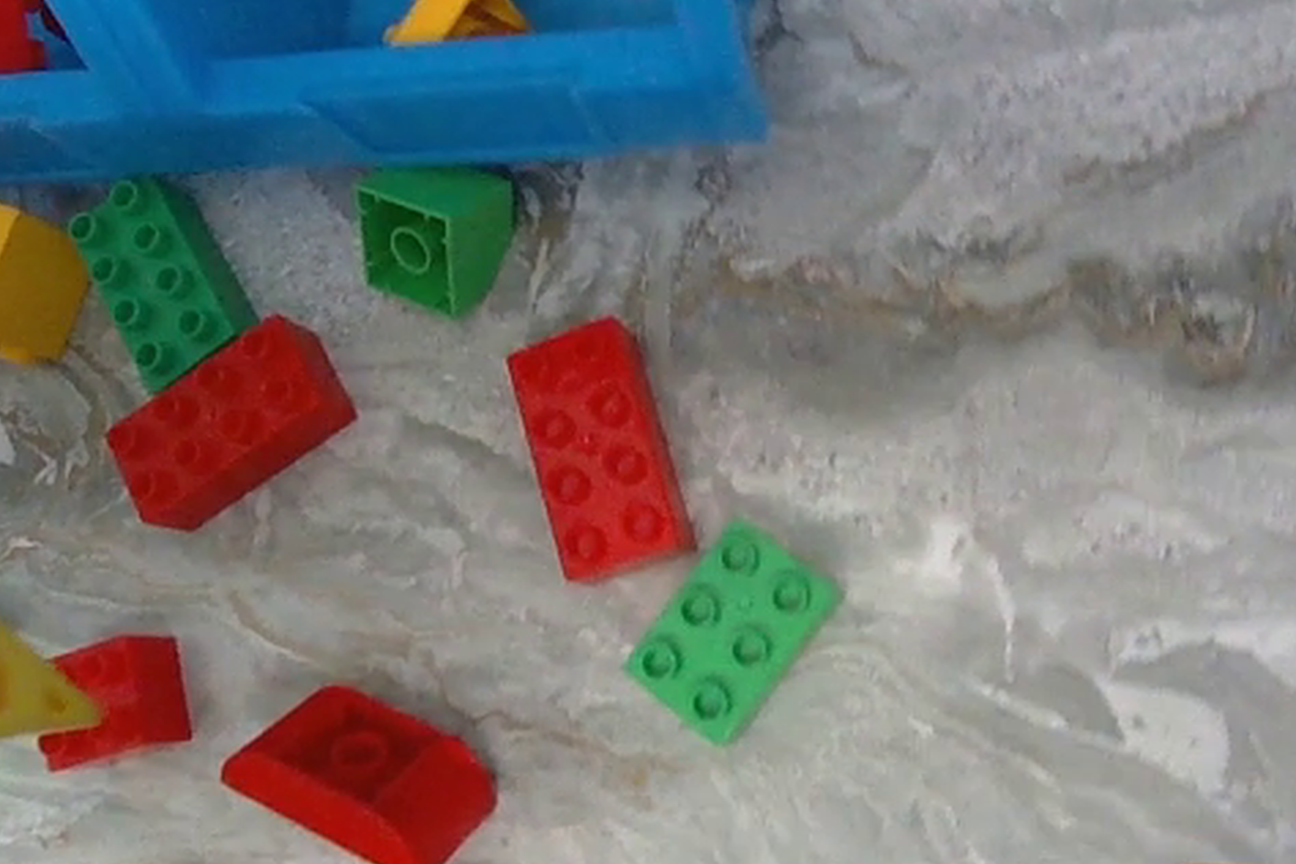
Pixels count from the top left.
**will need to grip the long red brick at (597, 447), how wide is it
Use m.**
I'd say 0.035 meters.

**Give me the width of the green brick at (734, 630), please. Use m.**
It's about 0.033 meters across.

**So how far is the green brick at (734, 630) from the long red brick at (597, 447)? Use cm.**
Just about 6.0 centimeters.

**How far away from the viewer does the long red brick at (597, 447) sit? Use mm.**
276 millimeters or so.

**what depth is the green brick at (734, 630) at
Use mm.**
About 262 millimeters.

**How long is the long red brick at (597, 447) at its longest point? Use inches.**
I'd guess 2.6 inches.

